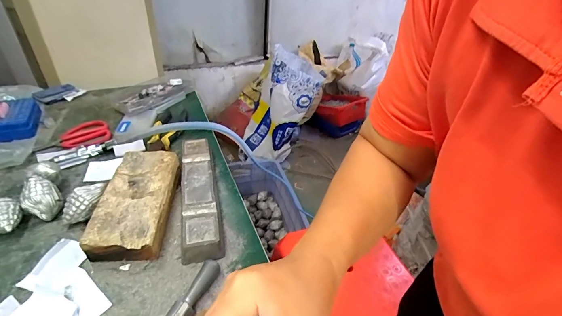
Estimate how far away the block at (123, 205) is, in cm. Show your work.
Endpoints: (145, 151), (116, 261)
True size: about 17.4 cm
Apparent size = sqrt((145 - 116)^2 + (261 - 151)^2) = 114 px
Focal length: about 290 px
Distance from the camera = focal length * true size / apparent size = 290 * 17.4 / 114 = 44.3 cm
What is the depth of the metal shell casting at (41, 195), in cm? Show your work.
Endpoints: (23, 185), (63, 206)
True size: about 6.9 cm
Apparent size = sqrt((63 - 23)^2 + (206 - 185)^2) = 45 px
Distance from the camera = focal length * true size / apparent size = 290 * 6.9 / 45 = 44.5 cm
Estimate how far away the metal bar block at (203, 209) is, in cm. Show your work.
Endpoints: (202, 138), (202, 261)
True size: about 20.3 cm
Apparent size = 261 - 138 = 123 px
Distance from the camera = focal length * true size / apparent size = 290 * 20.3 / 123 = 47.9 cm
